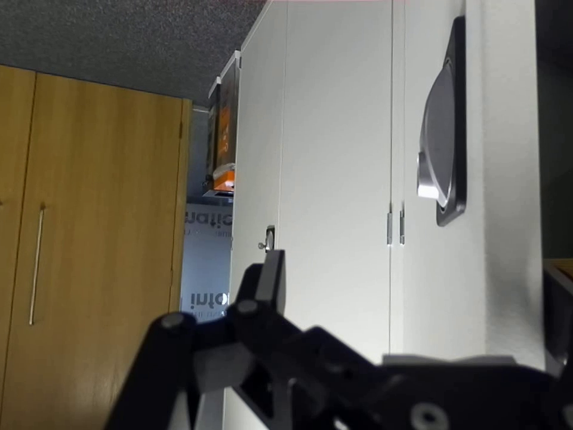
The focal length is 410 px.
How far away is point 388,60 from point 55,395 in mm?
2587

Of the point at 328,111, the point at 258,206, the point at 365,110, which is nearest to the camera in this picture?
the point at 365,110

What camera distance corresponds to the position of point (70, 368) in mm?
2474

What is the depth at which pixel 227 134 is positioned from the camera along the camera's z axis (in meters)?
2.23

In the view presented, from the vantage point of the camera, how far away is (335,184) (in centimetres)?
102.1

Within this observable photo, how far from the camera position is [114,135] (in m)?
2.74

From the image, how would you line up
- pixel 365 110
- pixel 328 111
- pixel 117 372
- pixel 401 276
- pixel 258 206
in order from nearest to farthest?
pixel 401 276, pixel 365 110, pixel 328 111, pixel 258 206, pixel 117 372

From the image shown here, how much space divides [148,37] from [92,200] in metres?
1.09

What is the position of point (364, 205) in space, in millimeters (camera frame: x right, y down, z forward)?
(171, -20, 883)

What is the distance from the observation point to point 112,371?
2.54m

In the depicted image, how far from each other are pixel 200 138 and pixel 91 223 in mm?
910

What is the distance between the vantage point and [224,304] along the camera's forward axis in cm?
292.9

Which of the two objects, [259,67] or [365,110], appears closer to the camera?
[365,110]

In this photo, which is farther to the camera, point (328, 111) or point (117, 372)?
point (117, 372)

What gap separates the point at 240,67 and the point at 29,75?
4.630 feet

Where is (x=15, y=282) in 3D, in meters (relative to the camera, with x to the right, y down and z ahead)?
(-1.541, 0.383, 2.445)

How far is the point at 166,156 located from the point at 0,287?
3.963 feet

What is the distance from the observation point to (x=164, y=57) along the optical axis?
233.4cm

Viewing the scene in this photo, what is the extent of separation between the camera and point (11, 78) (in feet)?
8.45

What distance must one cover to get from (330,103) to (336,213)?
11.94 inches

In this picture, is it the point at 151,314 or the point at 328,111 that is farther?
the point at 151,314

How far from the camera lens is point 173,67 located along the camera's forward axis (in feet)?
8.02

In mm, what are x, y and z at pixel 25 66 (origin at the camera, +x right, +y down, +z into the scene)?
(-1557, -890, 2561)
